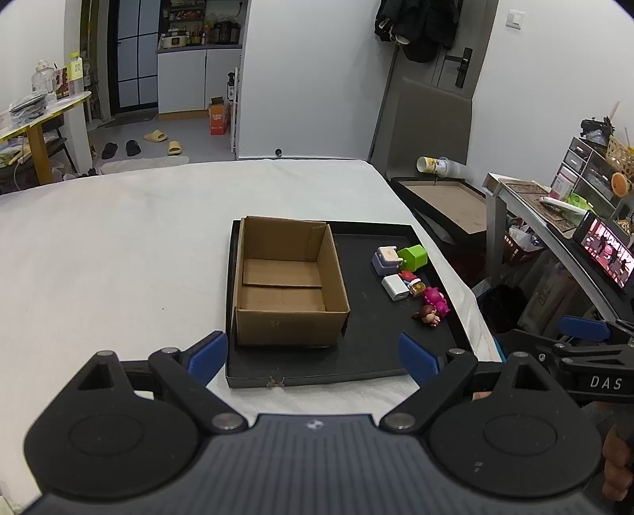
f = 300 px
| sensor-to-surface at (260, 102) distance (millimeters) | 1585 |
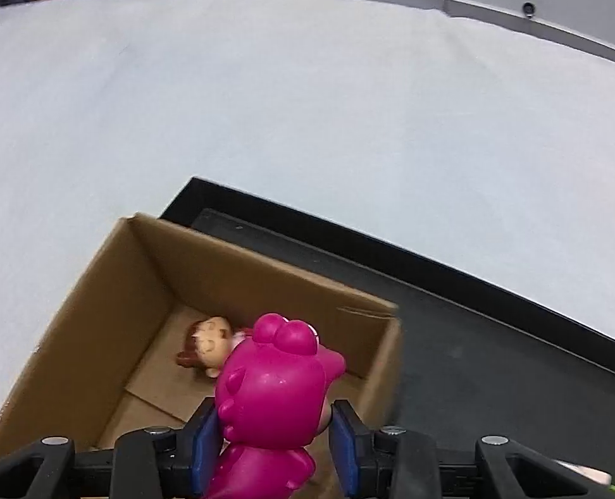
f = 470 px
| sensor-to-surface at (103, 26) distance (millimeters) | 608 |
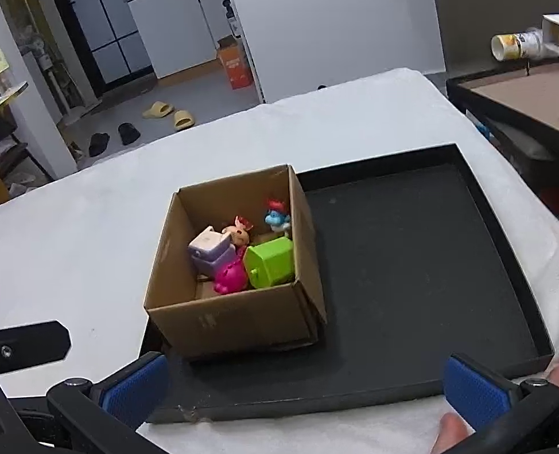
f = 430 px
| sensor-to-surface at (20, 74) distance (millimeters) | 1781 |
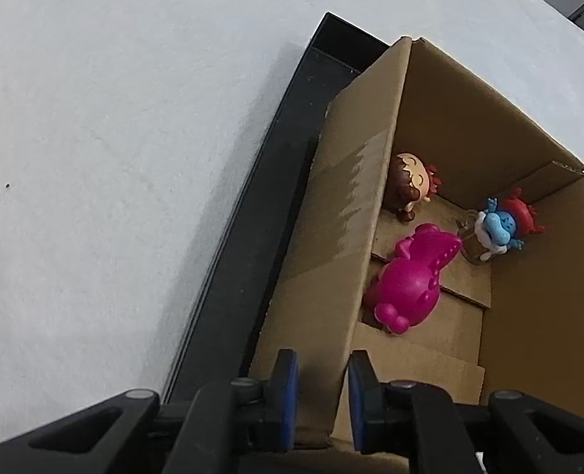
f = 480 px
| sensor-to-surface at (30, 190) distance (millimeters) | 227 |
